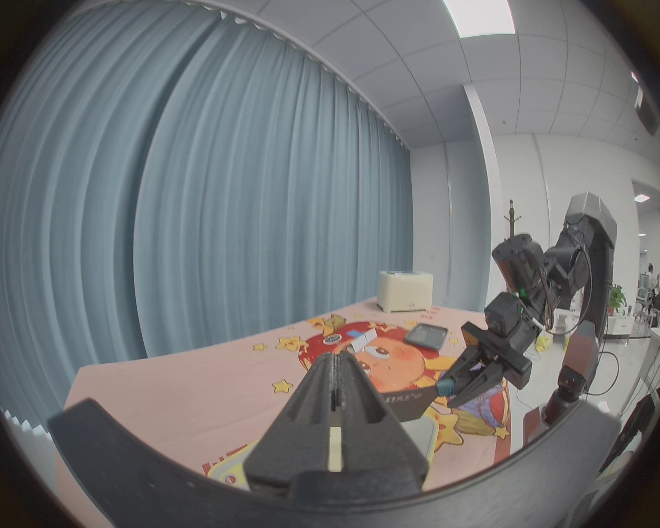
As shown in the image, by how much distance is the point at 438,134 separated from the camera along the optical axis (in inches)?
85.64

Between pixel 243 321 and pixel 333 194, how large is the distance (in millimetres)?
1124

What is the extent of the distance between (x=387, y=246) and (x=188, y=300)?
199.1 centimetres

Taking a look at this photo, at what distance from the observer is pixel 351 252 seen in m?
1.60

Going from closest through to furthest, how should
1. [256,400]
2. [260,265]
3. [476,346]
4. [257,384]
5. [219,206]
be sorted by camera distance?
[476,346]
[256,400]
[257,384]
[219,206]
[260,265]

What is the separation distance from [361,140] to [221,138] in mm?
1438

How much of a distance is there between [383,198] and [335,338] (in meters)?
1.93

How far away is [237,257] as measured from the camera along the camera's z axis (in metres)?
0.90

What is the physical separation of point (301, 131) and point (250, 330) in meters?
1.39

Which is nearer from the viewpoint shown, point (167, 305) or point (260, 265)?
point (167, 305)

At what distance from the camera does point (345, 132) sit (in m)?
1.47

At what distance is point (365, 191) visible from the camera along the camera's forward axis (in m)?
1.74

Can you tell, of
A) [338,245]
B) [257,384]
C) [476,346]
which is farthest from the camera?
[338,245]

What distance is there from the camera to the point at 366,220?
1.75 meters

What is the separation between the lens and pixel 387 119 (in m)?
2.06

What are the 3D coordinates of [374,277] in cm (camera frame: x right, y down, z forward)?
(49.2, 15.9, 192.6)

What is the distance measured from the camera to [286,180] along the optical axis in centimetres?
107.3

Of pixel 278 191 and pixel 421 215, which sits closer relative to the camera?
pixel 278 191

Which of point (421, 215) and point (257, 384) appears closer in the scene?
point (257, 384)

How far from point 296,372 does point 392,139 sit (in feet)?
9.66

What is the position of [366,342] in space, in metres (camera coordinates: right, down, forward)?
(0.098, 0.209, 0.444)

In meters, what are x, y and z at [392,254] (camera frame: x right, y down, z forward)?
(0.809, -0.108, 2.235)

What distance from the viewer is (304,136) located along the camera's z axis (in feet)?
3.77
